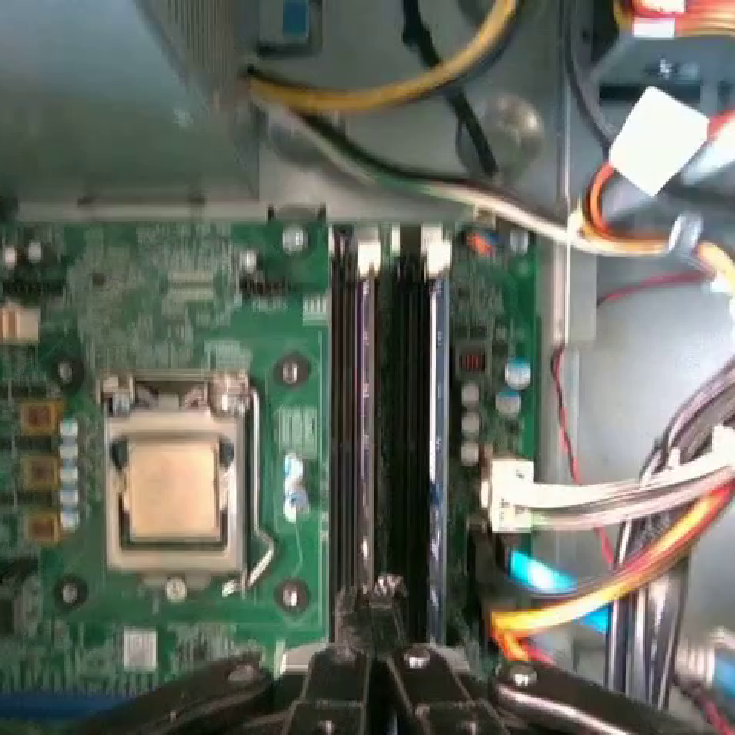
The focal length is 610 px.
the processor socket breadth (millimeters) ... 46
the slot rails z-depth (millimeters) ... 195
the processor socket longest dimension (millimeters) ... 66
